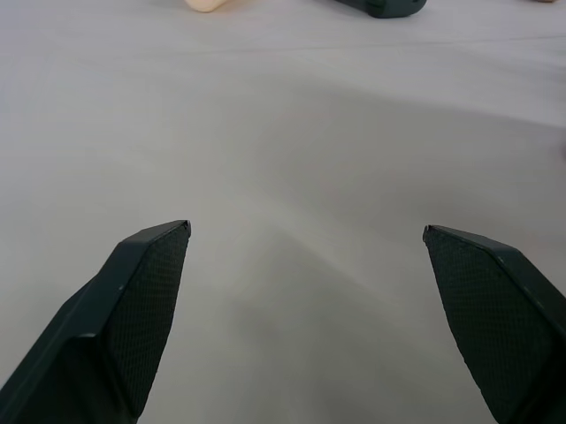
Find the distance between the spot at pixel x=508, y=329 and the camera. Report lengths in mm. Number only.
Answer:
65
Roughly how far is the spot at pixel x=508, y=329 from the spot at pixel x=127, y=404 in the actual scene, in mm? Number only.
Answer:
73
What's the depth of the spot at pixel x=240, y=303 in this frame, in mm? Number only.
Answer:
122
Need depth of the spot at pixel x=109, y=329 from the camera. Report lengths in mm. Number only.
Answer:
57
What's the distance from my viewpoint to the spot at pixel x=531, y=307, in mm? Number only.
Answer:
60
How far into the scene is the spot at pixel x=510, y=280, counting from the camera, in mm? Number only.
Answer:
65
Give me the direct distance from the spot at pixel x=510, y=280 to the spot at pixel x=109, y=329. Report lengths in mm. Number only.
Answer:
73
